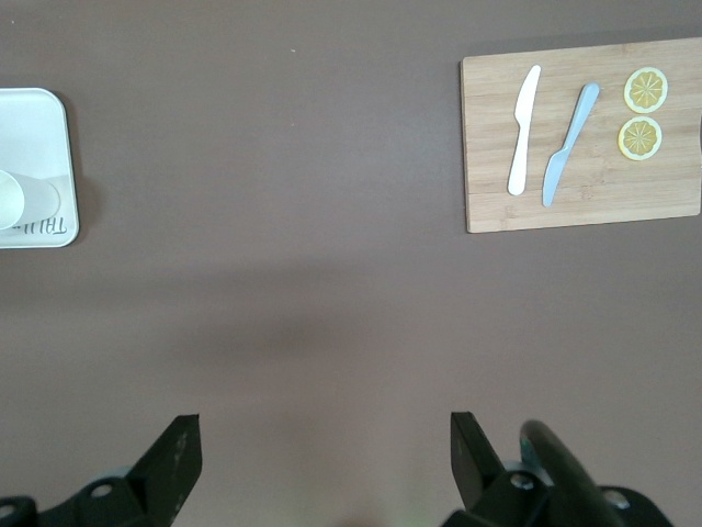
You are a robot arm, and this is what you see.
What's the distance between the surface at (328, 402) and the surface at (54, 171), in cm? 52.2 centimeters
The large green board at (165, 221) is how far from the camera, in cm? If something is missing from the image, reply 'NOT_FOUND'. NOT_FOUND
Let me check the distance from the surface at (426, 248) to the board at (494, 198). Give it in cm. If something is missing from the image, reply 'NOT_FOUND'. 11.8 centimeters
